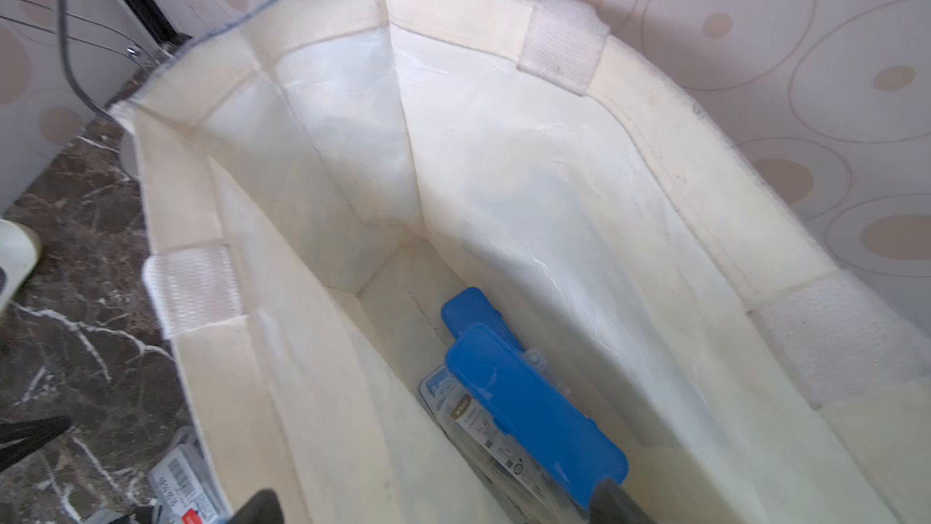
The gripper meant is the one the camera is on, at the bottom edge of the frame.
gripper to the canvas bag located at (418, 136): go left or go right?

left

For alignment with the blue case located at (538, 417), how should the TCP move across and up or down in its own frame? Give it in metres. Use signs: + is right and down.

[0.08, 0.14]

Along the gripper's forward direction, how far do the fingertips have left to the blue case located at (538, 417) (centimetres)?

17

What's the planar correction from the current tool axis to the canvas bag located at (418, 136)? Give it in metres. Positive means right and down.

[-0.01, -0.05]

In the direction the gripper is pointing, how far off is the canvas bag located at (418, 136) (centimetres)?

23

